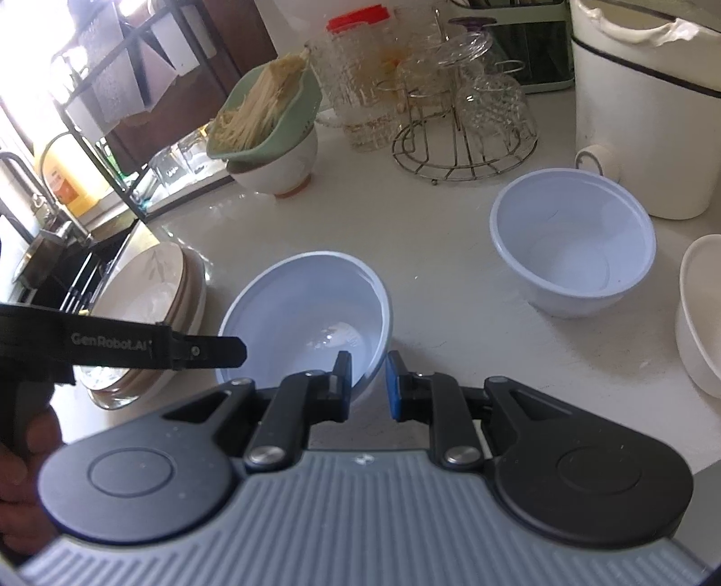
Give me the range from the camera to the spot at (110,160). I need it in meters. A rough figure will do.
Somewhere near 0.50 m.

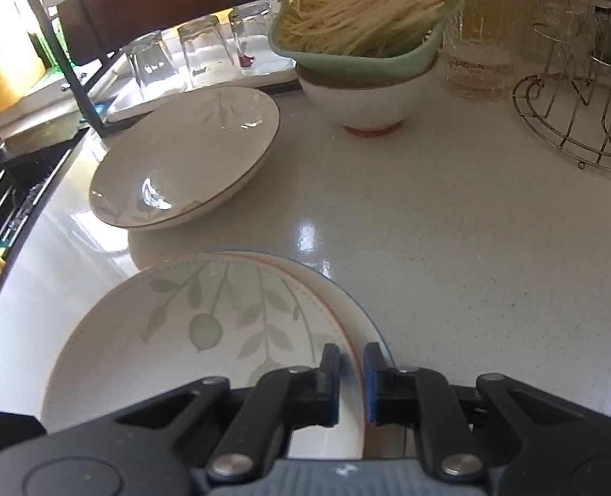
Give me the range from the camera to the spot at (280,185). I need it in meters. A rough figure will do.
Somewhere near 0.31 m.

